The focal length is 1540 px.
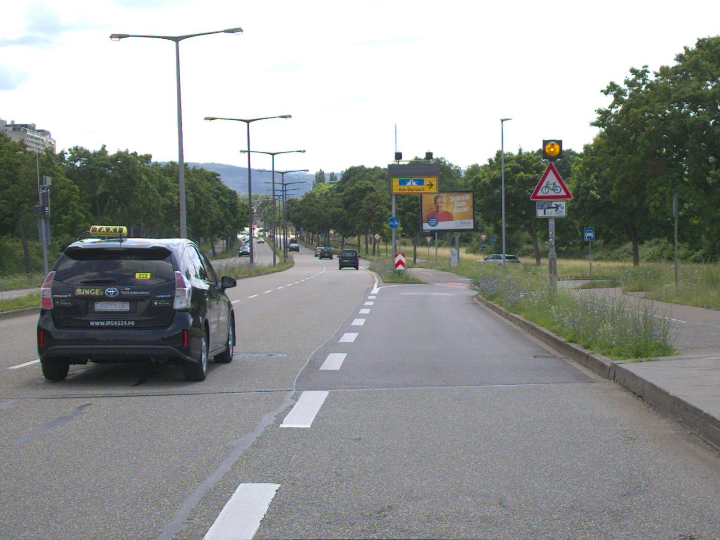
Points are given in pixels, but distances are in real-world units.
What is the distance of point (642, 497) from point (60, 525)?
11.6ft

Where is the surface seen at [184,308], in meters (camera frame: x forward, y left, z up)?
(15.50, 1.76, -0.38)

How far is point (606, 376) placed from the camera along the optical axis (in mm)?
18001

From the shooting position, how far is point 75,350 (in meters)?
15.3

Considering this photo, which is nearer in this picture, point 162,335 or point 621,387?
point 162,335

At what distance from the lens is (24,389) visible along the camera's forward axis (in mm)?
15399

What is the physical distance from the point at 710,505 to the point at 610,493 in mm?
623

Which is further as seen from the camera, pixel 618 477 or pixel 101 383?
pixel 101 383

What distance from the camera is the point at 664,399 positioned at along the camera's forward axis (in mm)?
14707

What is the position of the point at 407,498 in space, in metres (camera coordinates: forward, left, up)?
(9.18, -0.29, -1.35)

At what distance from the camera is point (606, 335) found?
824 inches

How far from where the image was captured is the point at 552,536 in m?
8.05

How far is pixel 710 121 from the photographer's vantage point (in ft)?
238

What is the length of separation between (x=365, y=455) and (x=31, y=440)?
2516 millimetres

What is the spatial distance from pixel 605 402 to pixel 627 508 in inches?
231

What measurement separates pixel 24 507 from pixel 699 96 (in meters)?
68.4

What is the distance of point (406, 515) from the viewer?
856 centimetres

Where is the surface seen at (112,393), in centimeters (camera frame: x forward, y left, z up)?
(1507, 241, -120)

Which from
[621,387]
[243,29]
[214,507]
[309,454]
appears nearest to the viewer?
[214,507]

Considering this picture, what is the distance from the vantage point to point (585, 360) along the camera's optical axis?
20.5 metres

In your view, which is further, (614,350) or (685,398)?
(614,350)

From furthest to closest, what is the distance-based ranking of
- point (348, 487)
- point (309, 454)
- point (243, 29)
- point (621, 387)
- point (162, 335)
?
point (243, 29) > point (621, 387) > point (162, 335) > point (309, 454) > point (348, 487)

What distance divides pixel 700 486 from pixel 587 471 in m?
0.83
